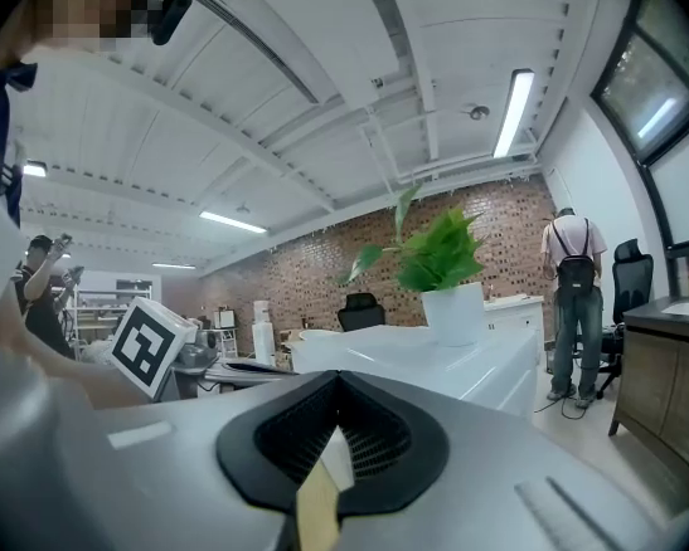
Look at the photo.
1. the depth at the spot at pixel (260, 219)? Give it in metres. Number only.
3.6
2. quick check: the spot at pixel (218, 203) or the spot at pixel (236, 233) closer to cam?
spot at pixel (218, 203)
3. Taking the spot at pixel (391, 332) as the closer one, how much farther is the spot at pixel (273, 135)? Give it in metres. Number only.
1.3
4. Is the spot at pixel (275, 162) at a shallower depth than the spot at pixel (184, 232)? True or false?
true
5. Compute the norm of the vector from the spot at pixel (184, 232) to the spot at pixel (275, 162). Give it in metres. Number only.
2.8
